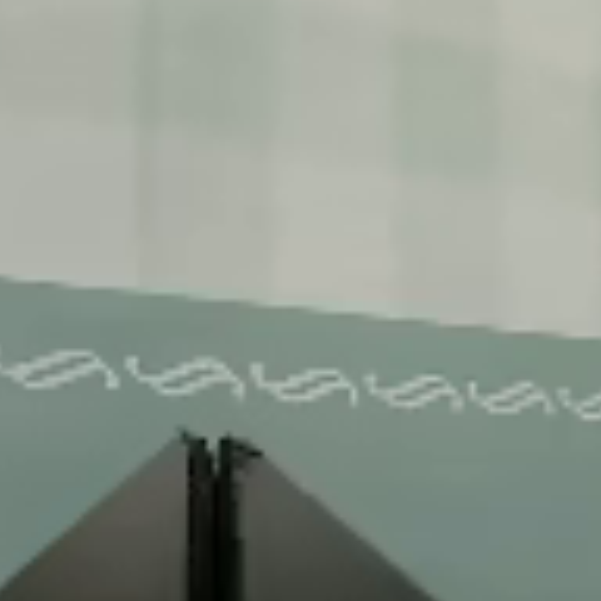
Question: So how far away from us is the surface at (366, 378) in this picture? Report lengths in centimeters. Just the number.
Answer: 38.0

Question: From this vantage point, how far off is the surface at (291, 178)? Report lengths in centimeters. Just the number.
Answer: 37.3

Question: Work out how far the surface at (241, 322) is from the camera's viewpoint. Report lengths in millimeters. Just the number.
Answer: 359

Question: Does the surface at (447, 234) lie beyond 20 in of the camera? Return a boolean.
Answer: false

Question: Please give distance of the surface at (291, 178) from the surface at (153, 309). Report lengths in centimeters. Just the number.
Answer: 5.3

